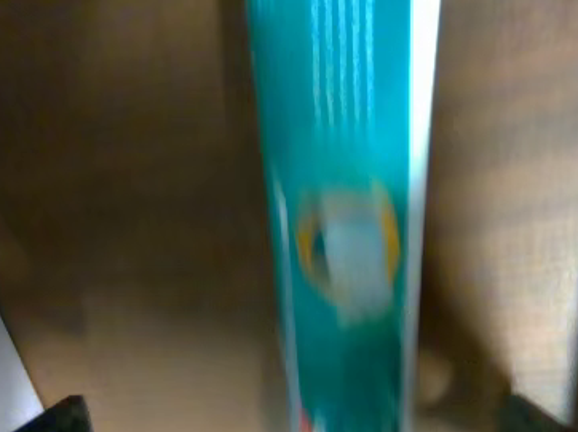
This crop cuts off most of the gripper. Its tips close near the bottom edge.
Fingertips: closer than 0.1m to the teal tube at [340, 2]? yes
